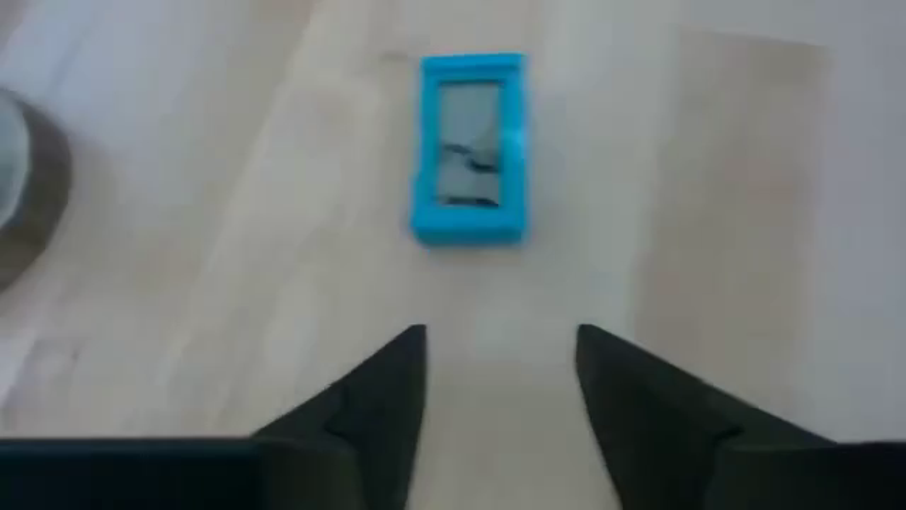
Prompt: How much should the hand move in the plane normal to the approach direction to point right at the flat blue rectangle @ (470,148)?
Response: 0.006 meters to the left, then 0.040 meters up

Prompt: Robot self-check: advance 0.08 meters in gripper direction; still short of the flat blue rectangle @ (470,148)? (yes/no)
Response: No

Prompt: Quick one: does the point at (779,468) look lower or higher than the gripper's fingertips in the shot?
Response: Lower

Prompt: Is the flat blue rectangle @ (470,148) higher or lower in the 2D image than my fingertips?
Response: Higher

